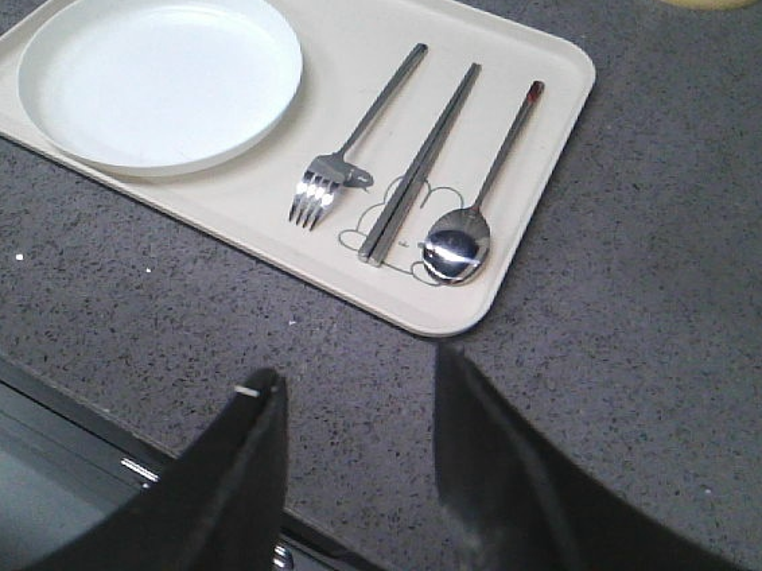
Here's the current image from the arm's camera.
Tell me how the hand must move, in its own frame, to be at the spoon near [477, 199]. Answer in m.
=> 0.072 m to the right / 0.053 m down / 0.291 m forward
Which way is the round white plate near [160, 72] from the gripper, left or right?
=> left
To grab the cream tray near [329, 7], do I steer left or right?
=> left
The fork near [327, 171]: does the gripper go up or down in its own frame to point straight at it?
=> down
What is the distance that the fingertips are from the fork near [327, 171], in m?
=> 0.304 m
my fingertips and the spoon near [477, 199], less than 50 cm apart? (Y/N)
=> Y
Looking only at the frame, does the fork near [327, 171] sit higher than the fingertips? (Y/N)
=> Y
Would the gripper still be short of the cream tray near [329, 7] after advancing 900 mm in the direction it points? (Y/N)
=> N
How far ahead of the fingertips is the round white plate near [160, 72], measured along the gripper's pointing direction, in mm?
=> 370 mm
